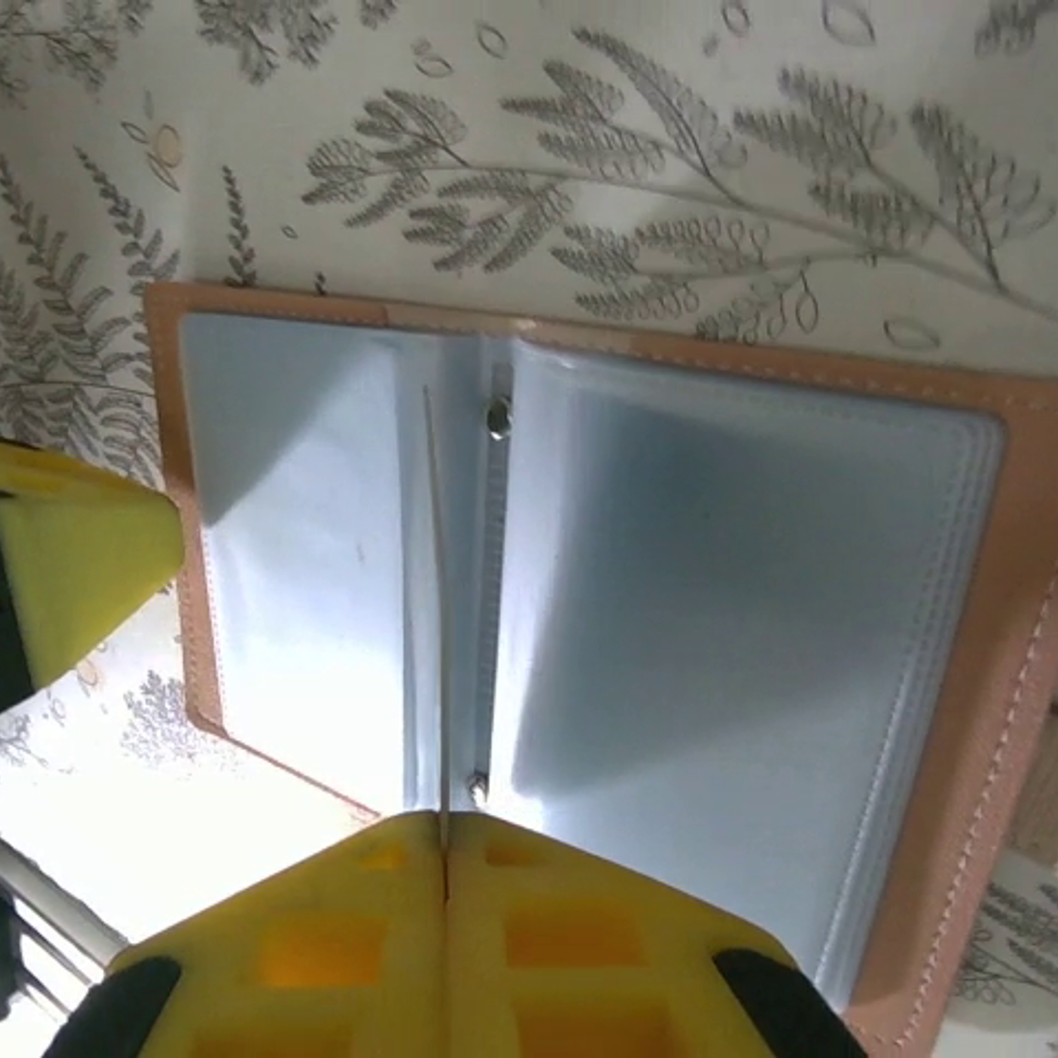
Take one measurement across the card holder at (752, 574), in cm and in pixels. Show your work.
Physical size ≈ 16.0 cm
Edge pixels: (186, 619), (1036, 727)
Size in the image = √((1036 − 186)² + (727 − 619)²) = 857 px
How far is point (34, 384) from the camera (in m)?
0.21
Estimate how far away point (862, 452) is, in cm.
10.9
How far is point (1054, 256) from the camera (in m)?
0.10
